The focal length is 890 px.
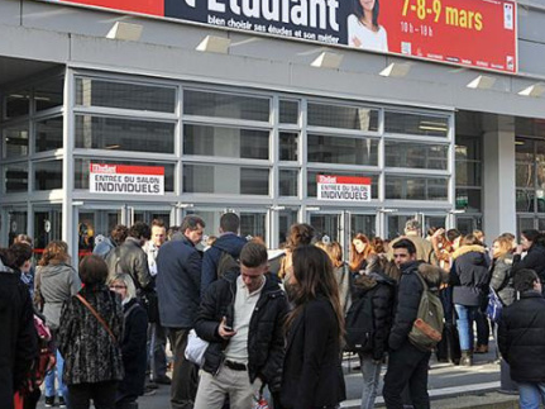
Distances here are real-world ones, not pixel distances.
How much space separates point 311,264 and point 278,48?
12.2 metres

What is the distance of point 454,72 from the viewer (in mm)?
20933

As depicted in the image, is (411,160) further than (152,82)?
Yes

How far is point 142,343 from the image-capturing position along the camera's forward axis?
7.66 meters

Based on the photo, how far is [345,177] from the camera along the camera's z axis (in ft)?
58.9

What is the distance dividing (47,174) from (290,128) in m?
4.88

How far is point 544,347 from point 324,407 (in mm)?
3253

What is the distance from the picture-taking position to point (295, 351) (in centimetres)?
606

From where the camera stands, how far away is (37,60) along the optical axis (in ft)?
44.0

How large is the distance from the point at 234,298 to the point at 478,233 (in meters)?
8.04

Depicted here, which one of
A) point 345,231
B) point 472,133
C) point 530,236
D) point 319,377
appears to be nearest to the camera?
point 319,377

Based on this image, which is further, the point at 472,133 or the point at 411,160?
the point at 472,133

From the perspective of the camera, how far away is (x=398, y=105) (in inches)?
743

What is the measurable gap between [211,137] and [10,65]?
388 cm

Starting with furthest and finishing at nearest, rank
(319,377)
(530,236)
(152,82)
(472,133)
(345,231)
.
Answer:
1. (472,133)
2. (345,231)
3. (152,82)
4. (530,236)
5. (319,377)

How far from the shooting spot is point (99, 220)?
46.8 ft

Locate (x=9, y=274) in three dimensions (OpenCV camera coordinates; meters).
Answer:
(-1.44, 0.38, 4.79)

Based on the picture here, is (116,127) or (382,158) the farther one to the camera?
(382,158)

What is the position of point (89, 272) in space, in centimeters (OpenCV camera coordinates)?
(-142, 53, 687)

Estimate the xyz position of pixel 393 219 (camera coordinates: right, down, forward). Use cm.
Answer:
(250, 31, 1890)

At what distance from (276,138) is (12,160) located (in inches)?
192

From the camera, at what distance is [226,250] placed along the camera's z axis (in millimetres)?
8860

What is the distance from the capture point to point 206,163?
624 inches
